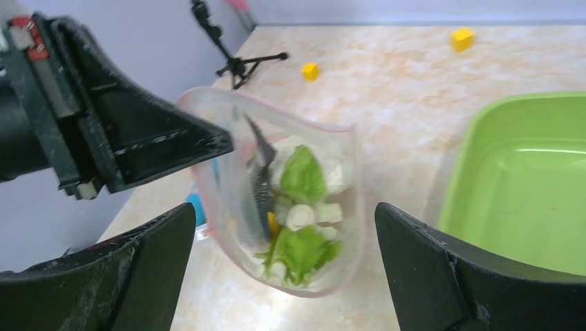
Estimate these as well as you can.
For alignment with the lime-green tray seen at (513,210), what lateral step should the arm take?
right 10.6 inches

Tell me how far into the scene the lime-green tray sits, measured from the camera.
13.9 inches

